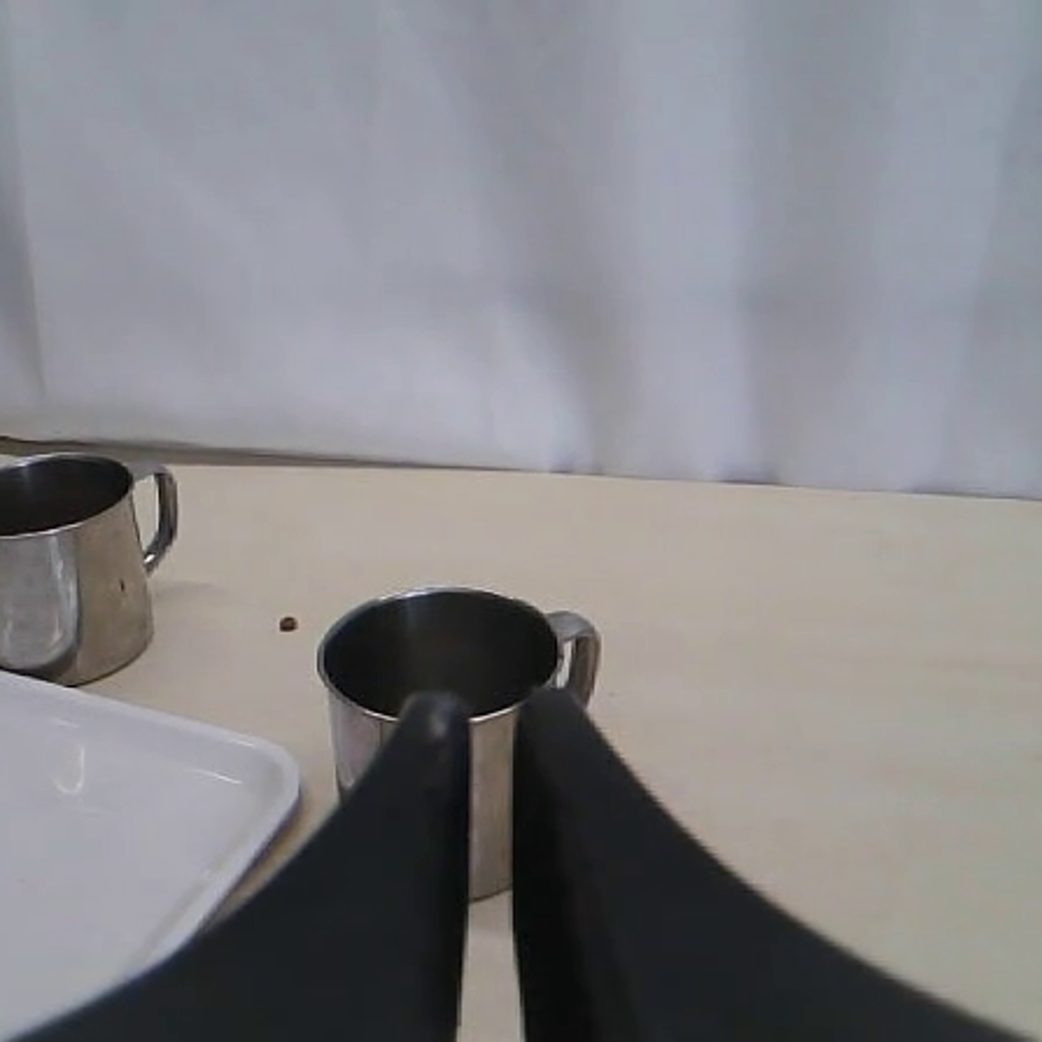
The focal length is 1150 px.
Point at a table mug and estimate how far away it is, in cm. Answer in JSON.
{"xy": [50, 560], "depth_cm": 49.8}
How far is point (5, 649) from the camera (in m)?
0.515
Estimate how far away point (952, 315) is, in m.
0.643
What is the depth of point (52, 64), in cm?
64.3
